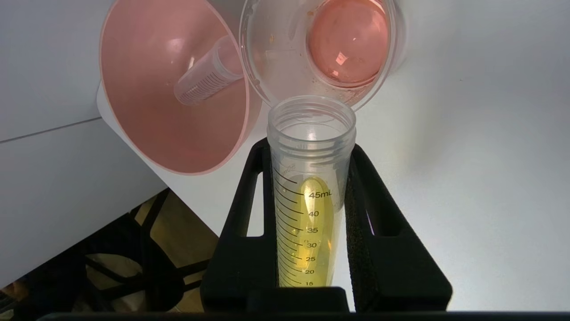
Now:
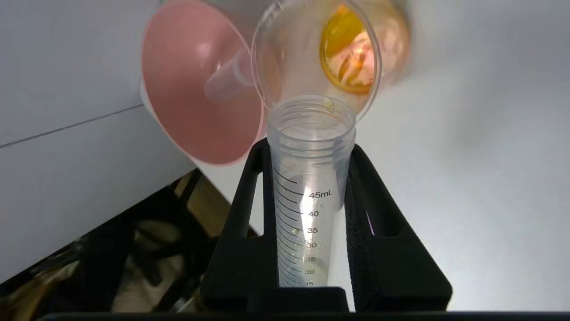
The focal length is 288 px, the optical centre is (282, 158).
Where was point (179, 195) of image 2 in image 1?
[140, 223]
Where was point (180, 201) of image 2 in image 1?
[141, 230]
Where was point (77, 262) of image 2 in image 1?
[12, 310]
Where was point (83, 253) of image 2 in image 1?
[18, 299]
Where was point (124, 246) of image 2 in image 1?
[73, 285]
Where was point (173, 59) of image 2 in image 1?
[139, 55]
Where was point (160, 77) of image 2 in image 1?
[123, 76]
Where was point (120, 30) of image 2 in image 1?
[73, 25]
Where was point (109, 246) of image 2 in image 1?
[53, 287]
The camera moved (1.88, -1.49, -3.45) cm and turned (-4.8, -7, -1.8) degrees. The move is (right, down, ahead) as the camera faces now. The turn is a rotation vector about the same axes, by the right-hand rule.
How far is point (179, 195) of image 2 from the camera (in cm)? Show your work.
Same point in image 1: (140, 223)
Lens distortion: small
With the camera's turn undone = (140, 223) rotated by (4.8, 7, 1.8) degrees = (182, 192)
Disparity in x = 182 − 179 = 3 px, too small to triangulate
Depth ≈ 111.6 cm
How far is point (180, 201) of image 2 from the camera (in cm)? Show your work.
Same point in image 1: (141, 230)
Lens distortion: small
With the camera's turn undone = (141, 230) rotated by (4.8, 7, 1.8) degrees = (183, 198)
Disparity in x = 183 − 180 = 3 px, too small to triangulate
Depth ≈ 110.3 cm
